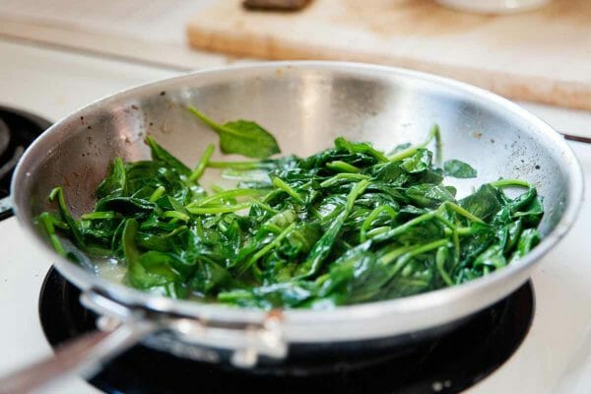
Give me the longest visible dimension of the sauteed greens. 22.3 centimeters.
will need to grip the spinach stem at x=225, y=196, how wide is it 0.4 centimeters.
Estimate the distance that separates the green leaf at x=241, y=137 and the spinach stem at x=225, y=196. 4.8 centimeters.
What's the range from the camera to the spinach stem at x=225, y=196? 53.8 centimeters.
What depth does the camera see the green leaf at x=241, y=137 at? 57.5 centimeters.
